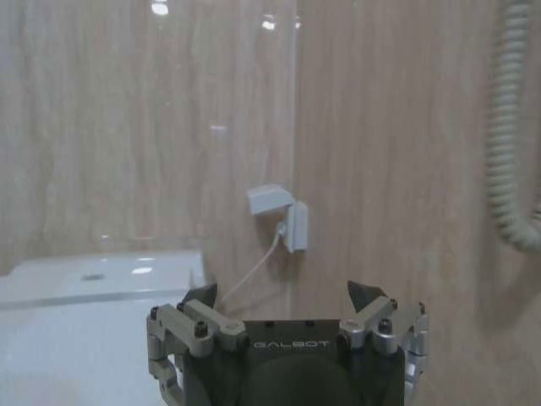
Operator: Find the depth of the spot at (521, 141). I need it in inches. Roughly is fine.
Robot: 9 inches.
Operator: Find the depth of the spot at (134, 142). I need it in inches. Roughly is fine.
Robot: 29 inches.
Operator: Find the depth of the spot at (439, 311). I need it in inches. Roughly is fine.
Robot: 12 inches.
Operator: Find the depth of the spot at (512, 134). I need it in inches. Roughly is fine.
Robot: 9 inches.
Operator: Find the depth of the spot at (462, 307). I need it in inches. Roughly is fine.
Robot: 11 inches.
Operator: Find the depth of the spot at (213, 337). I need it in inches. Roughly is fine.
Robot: 6 inches.
